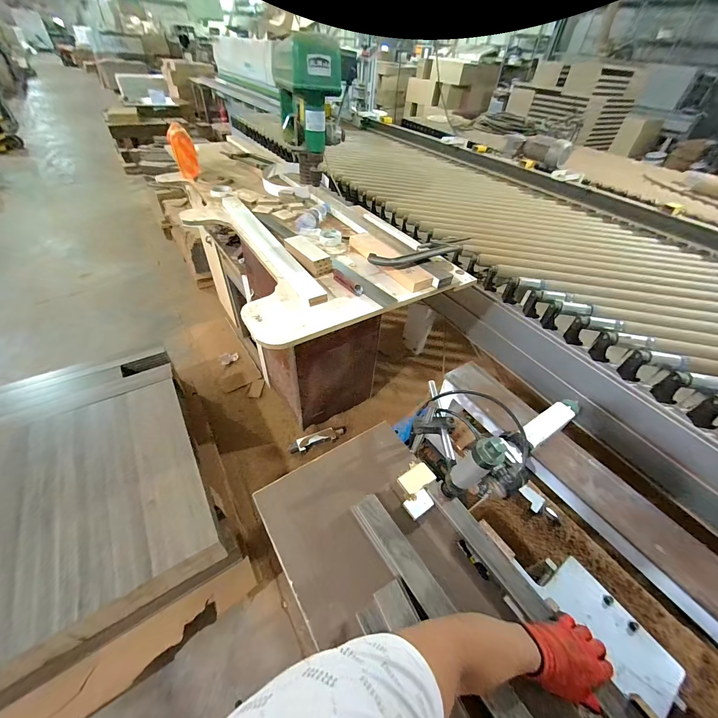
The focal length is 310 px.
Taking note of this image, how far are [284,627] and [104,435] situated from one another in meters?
1.019

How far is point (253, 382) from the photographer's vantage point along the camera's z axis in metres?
1.940

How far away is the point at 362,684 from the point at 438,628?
8.10 inches

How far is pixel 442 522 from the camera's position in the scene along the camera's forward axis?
67.2cm

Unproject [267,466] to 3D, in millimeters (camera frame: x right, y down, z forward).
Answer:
(-461, 540, 1549)

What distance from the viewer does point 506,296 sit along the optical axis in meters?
1.429

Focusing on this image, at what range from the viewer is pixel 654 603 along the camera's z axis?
0.802 metres

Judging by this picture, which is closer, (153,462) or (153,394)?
(153,462)

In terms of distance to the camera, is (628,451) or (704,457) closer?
(704,457)

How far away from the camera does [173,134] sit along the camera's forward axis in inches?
56.59

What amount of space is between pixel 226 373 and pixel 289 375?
824 millimetres

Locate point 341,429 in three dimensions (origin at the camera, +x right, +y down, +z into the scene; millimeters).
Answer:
(-98, 388, 1690)

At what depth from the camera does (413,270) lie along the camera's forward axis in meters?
0.988

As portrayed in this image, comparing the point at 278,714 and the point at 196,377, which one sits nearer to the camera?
the point at 278,714

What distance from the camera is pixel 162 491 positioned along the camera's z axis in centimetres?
107.4

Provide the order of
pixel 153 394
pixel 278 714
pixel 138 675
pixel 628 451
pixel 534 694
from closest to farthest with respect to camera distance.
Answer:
pixel 278 714
pixel 534 694
pixel 138 675
pixel 628 451
pixel 153 394

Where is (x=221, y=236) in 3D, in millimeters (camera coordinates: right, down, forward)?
(-713, -638, 1601)

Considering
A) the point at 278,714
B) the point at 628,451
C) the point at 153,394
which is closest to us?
the point at 278,714

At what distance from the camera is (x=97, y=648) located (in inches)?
36.03

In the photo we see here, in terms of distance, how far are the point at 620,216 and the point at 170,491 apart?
2.866 metres

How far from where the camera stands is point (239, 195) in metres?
1.433

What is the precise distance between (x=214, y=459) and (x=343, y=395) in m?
0.704

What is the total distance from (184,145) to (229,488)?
1.622 m
